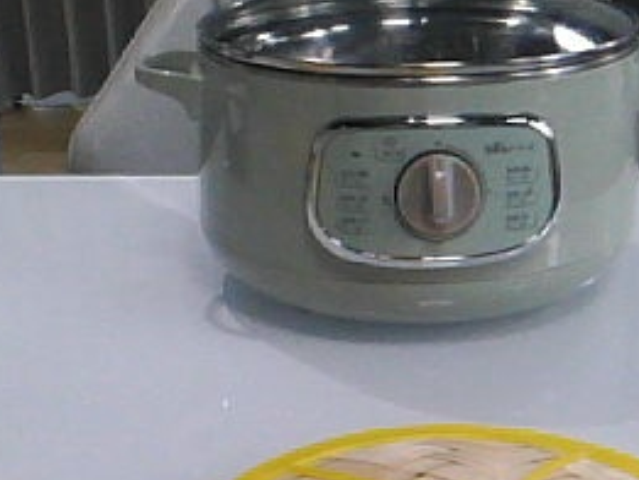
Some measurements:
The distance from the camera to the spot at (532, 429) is 0.487 m.
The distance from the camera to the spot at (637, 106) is 0.633 m.
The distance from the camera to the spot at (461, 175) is 0.564 m.
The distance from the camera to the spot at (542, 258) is 0.593 m.
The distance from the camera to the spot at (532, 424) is 0.533 m.
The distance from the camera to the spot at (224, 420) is 0.544 m.
